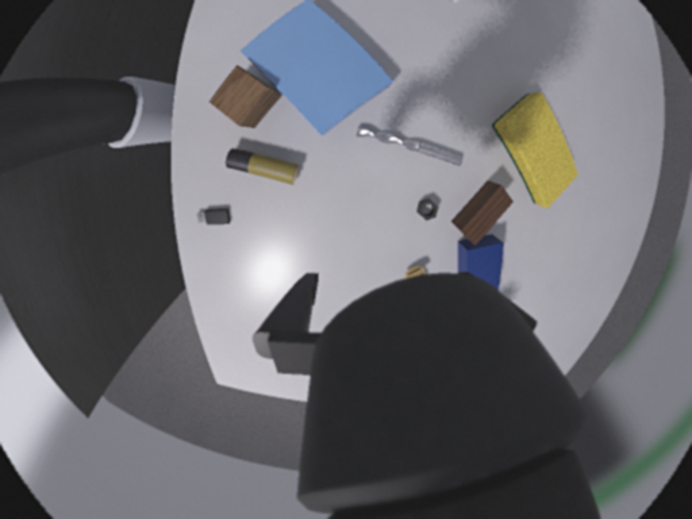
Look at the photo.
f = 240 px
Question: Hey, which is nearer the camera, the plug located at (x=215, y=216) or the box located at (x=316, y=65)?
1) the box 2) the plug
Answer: 1) the box

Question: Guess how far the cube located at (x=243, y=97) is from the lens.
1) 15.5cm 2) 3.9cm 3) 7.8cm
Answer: 1) 15.5cm

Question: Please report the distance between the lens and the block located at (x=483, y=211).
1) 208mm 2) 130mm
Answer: 1) 208mm

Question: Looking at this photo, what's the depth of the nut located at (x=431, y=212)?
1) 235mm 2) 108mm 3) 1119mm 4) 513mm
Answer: 1) 235mm

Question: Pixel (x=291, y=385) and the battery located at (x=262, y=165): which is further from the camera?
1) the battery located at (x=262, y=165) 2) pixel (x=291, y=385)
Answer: 2) pixel (x=291, y=385)

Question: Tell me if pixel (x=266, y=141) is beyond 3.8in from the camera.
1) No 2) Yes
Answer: 2) Yes

